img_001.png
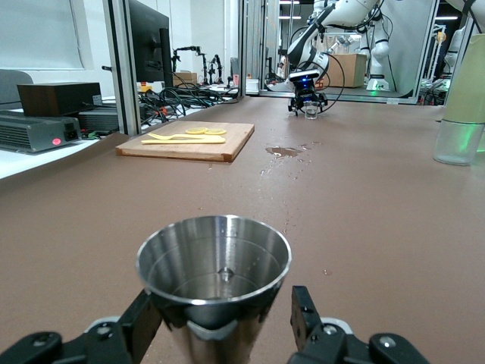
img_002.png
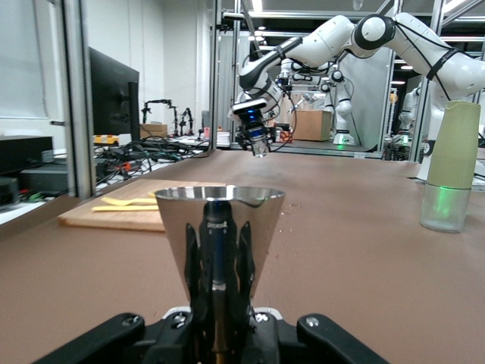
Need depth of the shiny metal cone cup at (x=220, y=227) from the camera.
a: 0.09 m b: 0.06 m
a
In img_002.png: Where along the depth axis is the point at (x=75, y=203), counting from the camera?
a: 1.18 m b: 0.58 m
b
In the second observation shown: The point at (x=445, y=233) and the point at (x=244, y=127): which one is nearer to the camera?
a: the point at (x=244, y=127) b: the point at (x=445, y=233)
b
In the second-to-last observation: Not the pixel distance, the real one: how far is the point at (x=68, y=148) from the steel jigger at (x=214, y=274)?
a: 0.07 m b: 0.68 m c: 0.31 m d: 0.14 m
b
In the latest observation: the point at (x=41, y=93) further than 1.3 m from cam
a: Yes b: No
a
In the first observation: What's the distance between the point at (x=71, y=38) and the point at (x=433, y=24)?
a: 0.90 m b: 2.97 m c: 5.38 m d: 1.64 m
b
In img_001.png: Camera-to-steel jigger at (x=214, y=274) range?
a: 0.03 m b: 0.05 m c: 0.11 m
c
